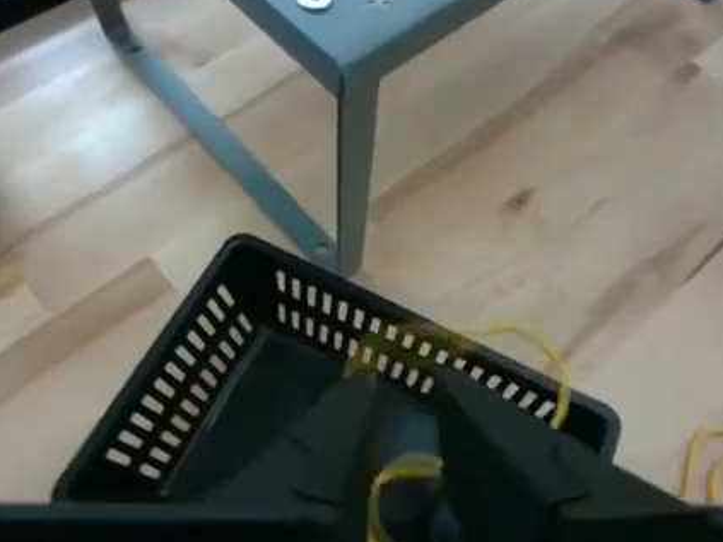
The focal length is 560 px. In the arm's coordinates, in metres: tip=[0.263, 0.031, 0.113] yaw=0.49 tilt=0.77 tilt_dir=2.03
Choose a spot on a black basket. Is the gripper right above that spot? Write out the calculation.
Black basket: pixel (267, 330)
Going straight down, the gripper lands at: (371, 464)
Offset right in the picture ~ -0.046 m
Offset up in the picture ~ 0.056 m
Picture right, in the arm's axes = (cos(yaw), sin(yaw)) = (cos(0.49), sin(0.49)) = (0.882, 0.471)
Picture up, in the arm's axes = (-sin(yaw), cos(yaw)) = (-0.471, 0.882)
Move = offset right * picture right + offset up * picture up = -0.046 * (0.882, 0.471) + 0.056 * (-0.471, 0.882) = (-0.067, 0.028) m
Target = tip + move = (0.263, 0.031) + (-0.067, 0.028) = (0.196, 0.059) m
Length of the move = sqrt((-0.067)**2 + 0.028**2) = 0.073 m
Lined up (within 0.02 m)? 0.073 >= 0.02, so no
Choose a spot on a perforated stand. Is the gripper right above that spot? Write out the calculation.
Perforated stand: pixel (388, 17)
Going straight down, the gripper lands at: (371, 464)
Offset right in the picture ~ -0.002 m
Offset up in the picture ~ 0.096 m
Picture right, in the arm's axes = (cos(yaw), sin(yaw)) = (cos(0.49), sin(0.49)) = (0.882, 0.471)
Picture up, in the arm's axes = (-sin(yaw), cos(yaw)) = (-0.471, 0.882)
Move = offset right * picture right + offset up * picture up = -0.002 * (0.882, 0.471) + 0.096 * (-0.471, 0.882) = (-0.047, 0.084) m
Target = tip + move = (0.263, 0.031) + (-0.047, 0.084) = (0.216, 0.115) m
Length of the move = sqrt((-0.047)**2 + 0.084**2) = 0.096 m
Lined up (within 0.02 m)? 0.096 >= 0.02, so no
